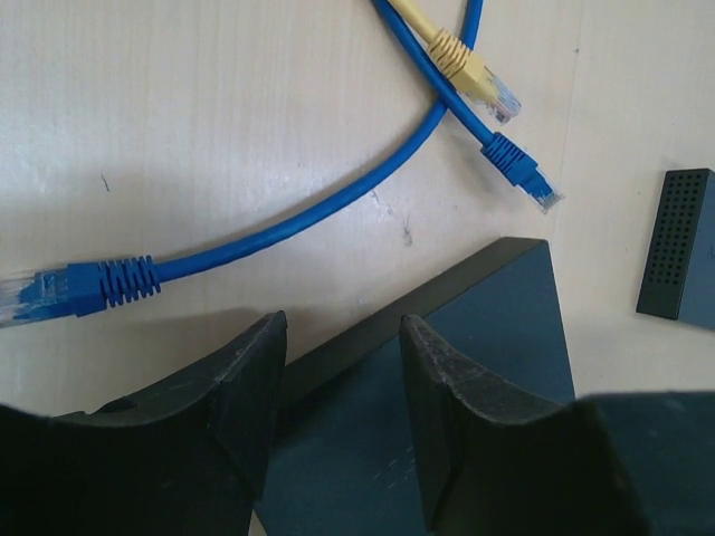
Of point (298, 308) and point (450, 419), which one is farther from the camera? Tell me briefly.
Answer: point (298, 308)
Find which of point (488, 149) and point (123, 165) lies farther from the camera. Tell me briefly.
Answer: Point (488, 149).
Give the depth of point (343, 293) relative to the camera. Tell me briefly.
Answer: Roughly 17.2 cm from the viewpoint.
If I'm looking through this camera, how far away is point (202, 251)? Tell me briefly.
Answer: Around 14.1 cm.
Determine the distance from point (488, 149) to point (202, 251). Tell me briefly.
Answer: Estimated: 11.9 cm.
